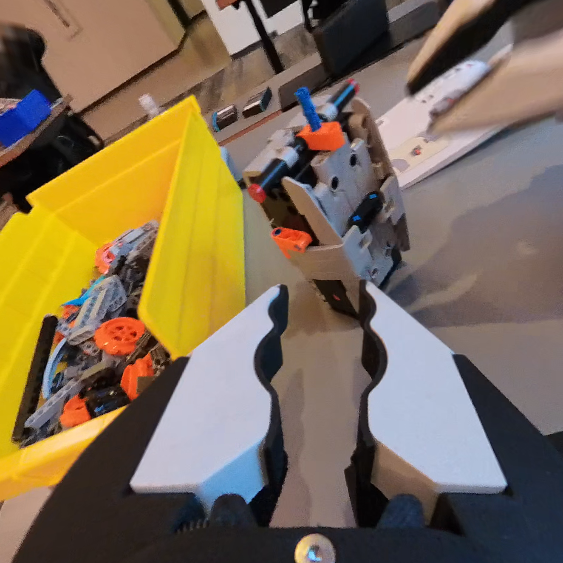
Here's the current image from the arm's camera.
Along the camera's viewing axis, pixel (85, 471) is 6.8 cm out.
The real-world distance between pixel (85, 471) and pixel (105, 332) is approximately 24.8 cm.
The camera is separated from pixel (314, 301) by 25.0 cm.
